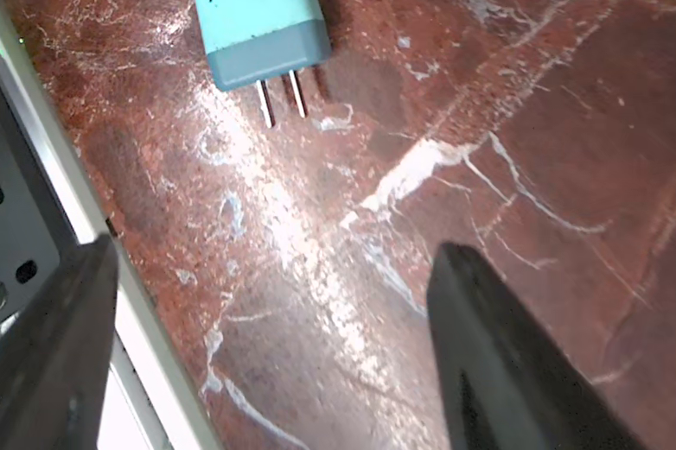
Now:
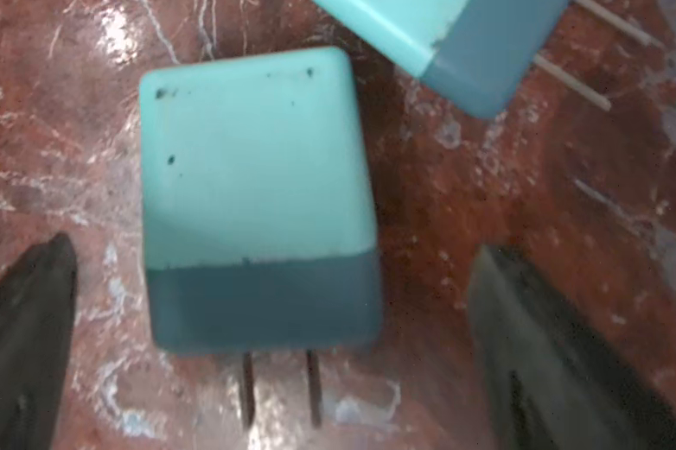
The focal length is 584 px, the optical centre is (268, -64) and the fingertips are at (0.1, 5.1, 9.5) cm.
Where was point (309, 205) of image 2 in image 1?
[279, 4]
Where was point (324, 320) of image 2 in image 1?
[295, 53]
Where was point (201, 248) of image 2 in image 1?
[231, 36]
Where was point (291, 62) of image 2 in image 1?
out of view
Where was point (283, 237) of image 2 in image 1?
[269, 21]
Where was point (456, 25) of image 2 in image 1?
out of view
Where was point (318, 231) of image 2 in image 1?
[285, 15]
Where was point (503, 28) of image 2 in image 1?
out of view
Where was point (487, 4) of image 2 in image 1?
out of view
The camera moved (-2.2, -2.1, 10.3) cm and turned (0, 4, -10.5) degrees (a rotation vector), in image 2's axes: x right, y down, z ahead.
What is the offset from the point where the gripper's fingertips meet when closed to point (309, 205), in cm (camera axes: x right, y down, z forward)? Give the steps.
Match in image 1: (279, 4)
Lens distortion: small
With the camera's turn undone = (279, 4) rotated by (0, -4, 10.5) degrees = (226, 1)
Shift in y = 1 - 205 = -204 px
Pixels from centre = 1 - (-64) = 65 px
Depth = (focal length * move down - pixels from centre * move ahead) / shift = (584 * (-2.1) - 65 * 10.3) / (-204) = (-1226.4 - 669.5) / (-204) = -1895.9 / (-204) = 9.3 cm
Right of the camera: about 0.7 cm
Down from the camera: about 4.0 cm
Offset = (right, down, depth) - fingertips = (0.7, 4.0, 9.3) - (0.1, 5.1, 9.5) = (0.6, -1.1, -0.2) cm
Would closing now pinch that exact spot? maybe
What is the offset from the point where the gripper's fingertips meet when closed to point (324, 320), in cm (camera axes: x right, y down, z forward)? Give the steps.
Match in image 1: (295, 53)
Lens distortion: small
With the camera's turn undone = (295, 53) rotated by (0, -4, 10.5) degrees = (233, 52)
Shift in y = 52 - 320 = -268 px
Pixels from centre = 52 - (-64) = 116 px
Depth = (focal length * move down - pixels from centre * move ahead) / shift = (584 * (-2.1) - 116 * 10.3) / (-268) = (-1226.4 - 1194.8) / (-268) = -2421.2 / (-268) = 9.0 cm
Right of the camera: about 0.9 cm
Down from the camera: about 5.5 cm
Offset = (right, down, depth) - fingertips = (0.9, 5.5, 9.0) - (0.1, 5.1, 9.5) = (0.8, 0.4, -0.5) cm
Would closing now pinch that exact spot? yes
